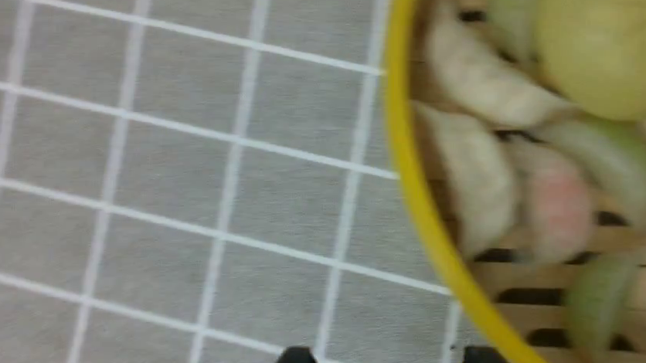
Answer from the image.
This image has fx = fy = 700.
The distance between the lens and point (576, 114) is 0.21 metres.
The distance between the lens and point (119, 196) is 0.28 metres.
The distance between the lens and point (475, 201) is 0.22 metres.
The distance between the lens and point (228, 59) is 0.28 metres.
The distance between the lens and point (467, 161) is 0.22 metres.
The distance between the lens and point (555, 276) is 0.22 metres.
